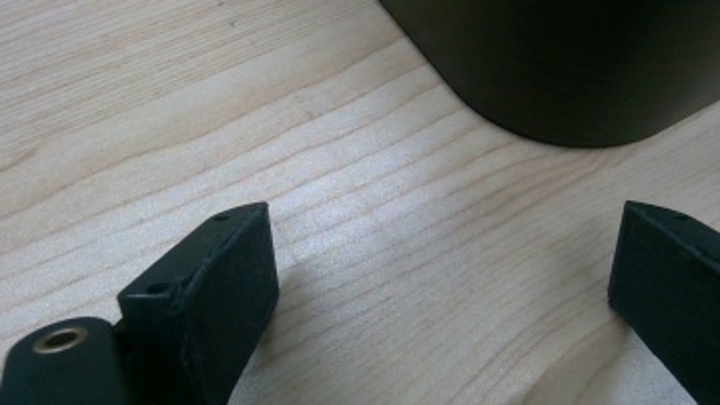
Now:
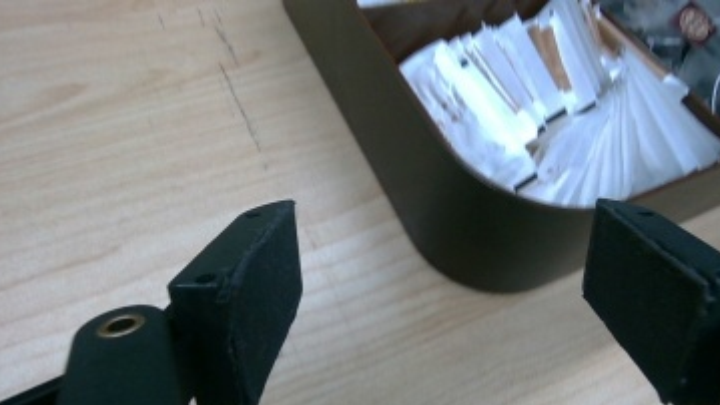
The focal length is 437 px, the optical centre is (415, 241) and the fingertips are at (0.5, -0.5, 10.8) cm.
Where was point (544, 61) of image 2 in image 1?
out of view
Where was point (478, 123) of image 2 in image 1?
out of view
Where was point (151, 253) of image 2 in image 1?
[81, 154]
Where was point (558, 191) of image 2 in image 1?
out of view
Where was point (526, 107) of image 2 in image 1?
out of view
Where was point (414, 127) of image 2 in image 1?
out of view
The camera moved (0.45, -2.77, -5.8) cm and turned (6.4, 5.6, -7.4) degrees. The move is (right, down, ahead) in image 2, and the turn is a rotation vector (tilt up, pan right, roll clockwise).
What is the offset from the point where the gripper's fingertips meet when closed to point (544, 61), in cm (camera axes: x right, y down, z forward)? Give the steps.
In image 1: out of view, so can't triangulate
Depth: about 19.5 cm
Right of the camera = (x - centre x) * depth / focal length = (544 - 415) * 19.5 / 437 = 5.8 cm
Down from the camera = (y - centre y) * depth / focal length = (61 - 241) * 19.5 / 437 = -8.0 cm
Offset = (right, down, depth) - fingertips = (5.8, -8.0, 19.5) - (0.5, -0.5, 10.8) = (5.3, -7.5, 8.7) cm
Between the fingers? no
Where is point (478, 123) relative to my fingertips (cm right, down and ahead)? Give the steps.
In image 1: out of view, so can't triangulate
Depth: about 17.5 cm
Right of the camera = (x - centre x) * depth / focal length = (478 - 415) * 17.5 / 437 = 2.5 cm
Down from the camera = (y - centre y) * depth / focal length = (123 - 241) * 17.5 / 437 = -4.7 cm
Offset = (right, down, depth) - fingertips = (2.5, -4.7, 17.5) - (0.5, -0.5, 10.8) = (2.0, -4.2, 6.7) cm
Between the fingers? no
